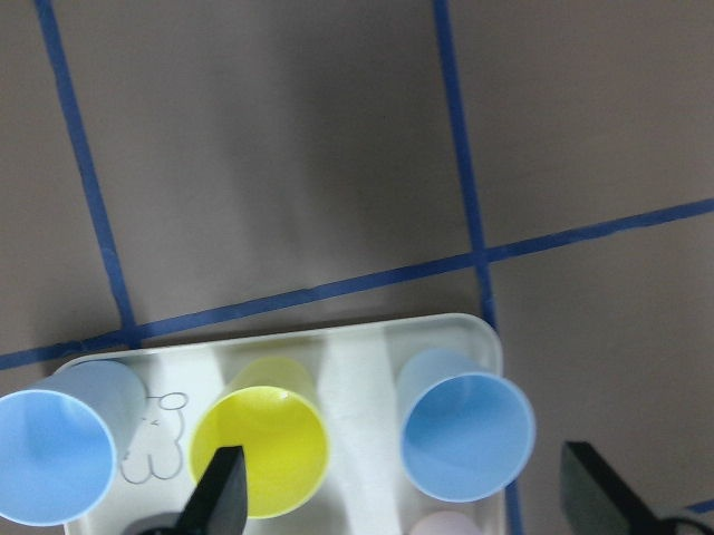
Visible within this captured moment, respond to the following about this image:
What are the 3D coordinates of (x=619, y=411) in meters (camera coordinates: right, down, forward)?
(0.195, 0.110, 0.389)

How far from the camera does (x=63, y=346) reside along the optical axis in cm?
34.0

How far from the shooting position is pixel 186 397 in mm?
351

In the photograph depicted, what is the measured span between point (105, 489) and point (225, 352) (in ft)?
0.36

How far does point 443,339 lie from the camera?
0.36 meters

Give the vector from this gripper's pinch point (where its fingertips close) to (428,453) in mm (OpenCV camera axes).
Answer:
(30, 57, 159)

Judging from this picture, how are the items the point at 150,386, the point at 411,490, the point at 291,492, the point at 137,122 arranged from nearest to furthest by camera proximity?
the point at 291,492 → the point at 137,122 → the point at 150,386 → the point at 411,490

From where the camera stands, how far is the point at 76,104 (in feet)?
1.05

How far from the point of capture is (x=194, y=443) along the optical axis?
29.1 cm

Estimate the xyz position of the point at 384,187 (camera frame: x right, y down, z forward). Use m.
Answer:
(0.015, -0.053, 0.346)

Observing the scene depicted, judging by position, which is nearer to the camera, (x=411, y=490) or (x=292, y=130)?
(x=292, y=130)

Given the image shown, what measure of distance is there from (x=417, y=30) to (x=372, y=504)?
32.7 cm

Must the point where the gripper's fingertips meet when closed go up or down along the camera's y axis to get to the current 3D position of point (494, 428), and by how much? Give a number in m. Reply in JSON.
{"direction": "down", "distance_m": 0.040}

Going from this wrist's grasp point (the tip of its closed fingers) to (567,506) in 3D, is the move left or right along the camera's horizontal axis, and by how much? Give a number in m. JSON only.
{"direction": "right", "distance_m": 0.045}

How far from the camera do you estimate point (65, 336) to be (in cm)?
33.9

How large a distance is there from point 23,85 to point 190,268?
14.8 centimetres

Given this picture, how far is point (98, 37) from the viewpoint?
314 mm

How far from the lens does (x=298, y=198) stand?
34.1 cm

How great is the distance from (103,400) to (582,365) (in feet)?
1.05

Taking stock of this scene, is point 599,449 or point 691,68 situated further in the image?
point 599,449

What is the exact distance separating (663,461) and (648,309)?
12.5 cm

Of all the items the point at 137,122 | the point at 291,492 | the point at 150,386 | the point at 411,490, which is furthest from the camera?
the point at 411,490

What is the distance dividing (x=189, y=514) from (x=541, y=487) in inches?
13.76

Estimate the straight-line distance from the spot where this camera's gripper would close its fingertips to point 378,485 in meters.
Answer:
0.23

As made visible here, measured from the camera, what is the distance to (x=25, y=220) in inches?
12.82

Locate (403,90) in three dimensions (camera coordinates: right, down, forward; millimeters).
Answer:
(27, -115, 337)

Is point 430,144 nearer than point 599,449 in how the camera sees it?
Yes
